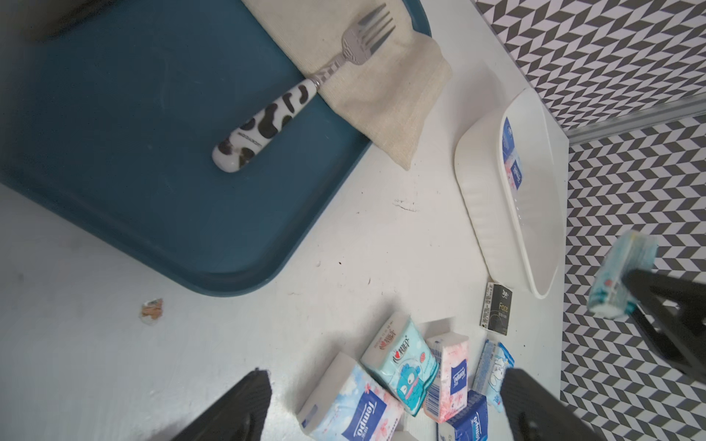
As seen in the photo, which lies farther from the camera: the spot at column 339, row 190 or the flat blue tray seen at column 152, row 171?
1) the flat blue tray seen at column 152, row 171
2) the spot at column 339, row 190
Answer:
2)
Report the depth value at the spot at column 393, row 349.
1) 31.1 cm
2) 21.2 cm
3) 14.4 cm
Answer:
2)
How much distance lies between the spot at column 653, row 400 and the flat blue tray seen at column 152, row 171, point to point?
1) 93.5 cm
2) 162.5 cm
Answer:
1)
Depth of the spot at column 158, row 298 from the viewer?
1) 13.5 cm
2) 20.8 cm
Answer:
1)
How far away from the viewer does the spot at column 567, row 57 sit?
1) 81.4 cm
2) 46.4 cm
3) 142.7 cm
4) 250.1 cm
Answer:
2)
